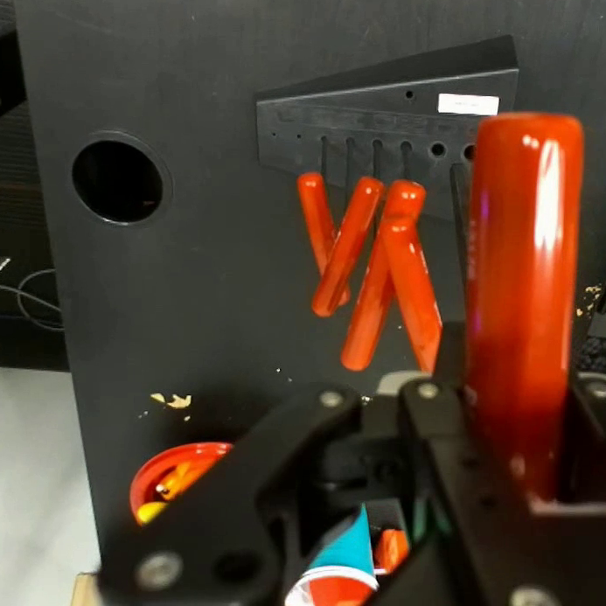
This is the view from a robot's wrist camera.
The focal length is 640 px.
> If this image were mirrored left-to-right, would the red-orange T-handle hex key at pixel (523, 237) then be to the left or right of the orange-red key at pixel (371, 189)? Return JSON.
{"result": "left"}
> Which image half, right or left, should the arm drop a lid in so it shares a side with the red-orange T-handle hex key at pixel (523, 237)? Return JSON.
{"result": "right"}
> Suppose the orange-red key at pixel (371, 189) and the red-orange T-handle hex key at pixel (523, 237) were aligned directly in front of the lens, one behind the other. Which would be hidden, the orange-red key at pixel (371, 189) or the red-orange T-handle hex key at pixel (523, 237)? Return JSON.
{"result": "the orange-red key"}
> Sorting objects by depth in ascending order, with depth measured from the camera, which comes first, the orange-red key at pixel (371, 189) or the red-orange T-handle hex key at pixel (523, 237)? Return JSON.
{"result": "the red-orange T-handle hex key"}
